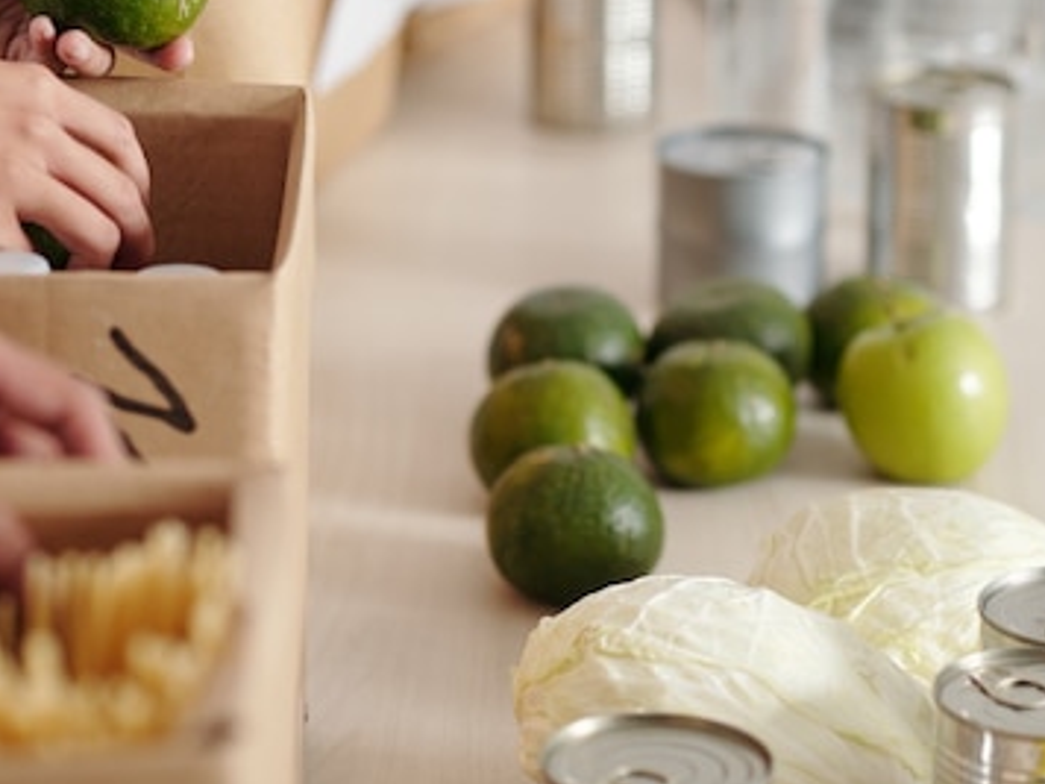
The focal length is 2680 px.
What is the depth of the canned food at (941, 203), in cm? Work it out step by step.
Endpoints: (956, 65), (951, 303)
Physical size ≈ 14.5 cm
Size in pixels = √((956 − 951)² + (303 − 65)²) = 238 px
Distance = focal length × physical size ÷ size in pixels = 2680 × 14.5 ÷ 238 = 163.3 cm
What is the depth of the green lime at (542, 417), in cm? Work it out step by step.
Endpoints: (468, 434), (629, 402)
Physical size ≈ 8.2 cm
Size in pixels = √((629 − 468)² + (434 − 402)²) = 164 px
Distance = focal length × physical size ÷ size in pixels = 2680 × 8.2 ÷ 164 = 134.0 cm
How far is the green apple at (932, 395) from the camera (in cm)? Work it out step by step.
Endpoints: (932, 308), (932, 485)
Physical size ≈ 9.1 cm
Size in pixels = 485 − 308 = 177 px
Distance = focal length × physical size ÷ size in pixels = 2680 × 9.1 ÷ 177 = 137.8 cm
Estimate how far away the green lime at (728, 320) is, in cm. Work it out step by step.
Endpoints: (653, 326), (811, 353)
Physical size ≈ 8.7 cm
Size in pixels = √((811 − 653)² + (353 − 326)²) = 160 px
Distance = focal length × physical size ÷ size in pixels = 2680 × 8.7 ÷ 160 = 145.7 cm
